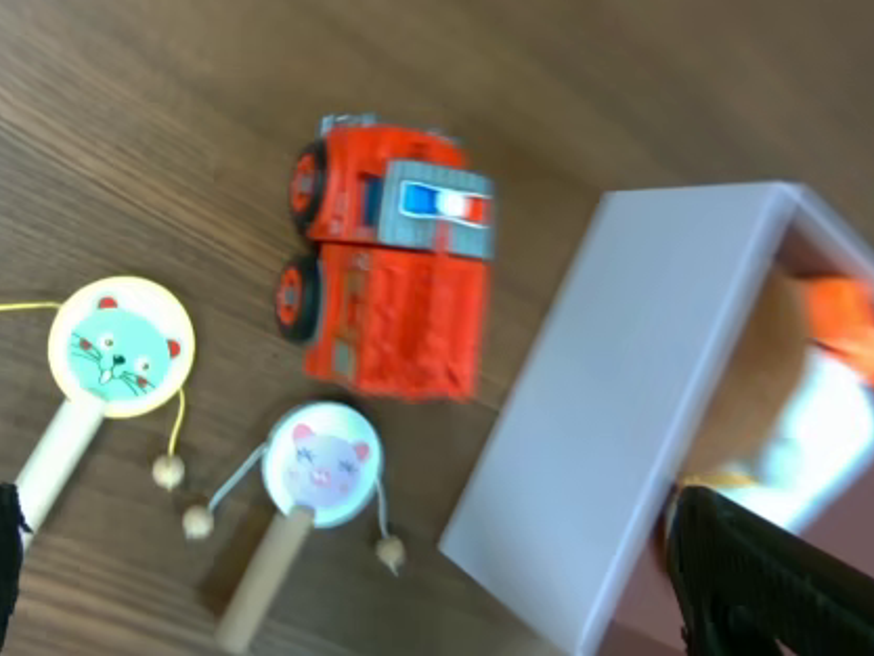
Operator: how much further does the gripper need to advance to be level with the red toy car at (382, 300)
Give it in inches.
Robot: 4.8 in.
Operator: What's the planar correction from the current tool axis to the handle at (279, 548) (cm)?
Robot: 2.6 cm to the left, then 13.8 cm down.
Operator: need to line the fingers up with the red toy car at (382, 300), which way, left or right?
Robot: Right.
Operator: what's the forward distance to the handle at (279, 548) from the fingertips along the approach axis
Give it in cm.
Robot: 12.1 cm.
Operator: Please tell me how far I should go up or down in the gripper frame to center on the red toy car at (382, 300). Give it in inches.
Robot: 1.2 in down.
